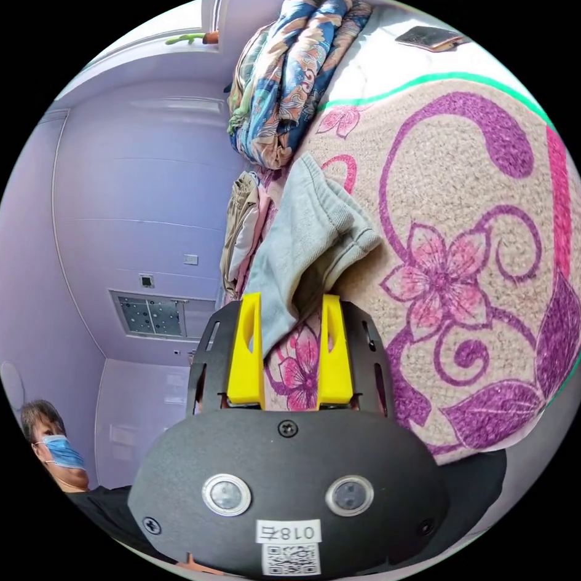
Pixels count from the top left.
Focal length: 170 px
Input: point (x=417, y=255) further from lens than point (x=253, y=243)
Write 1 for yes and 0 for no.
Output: 0
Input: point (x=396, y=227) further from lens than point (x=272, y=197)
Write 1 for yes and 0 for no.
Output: 0
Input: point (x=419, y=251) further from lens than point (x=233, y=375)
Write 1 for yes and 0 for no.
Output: 1
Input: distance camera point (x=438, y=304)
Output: 8.2 centimeters
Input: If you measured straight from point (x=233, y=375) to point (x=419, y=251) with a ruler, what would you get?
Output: 12.6 centimeters
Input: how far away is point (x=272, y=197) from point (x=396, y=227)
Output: 40.8 centimeters
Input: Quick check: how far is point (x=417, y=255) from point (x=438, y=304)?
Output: 3.4 centimeters
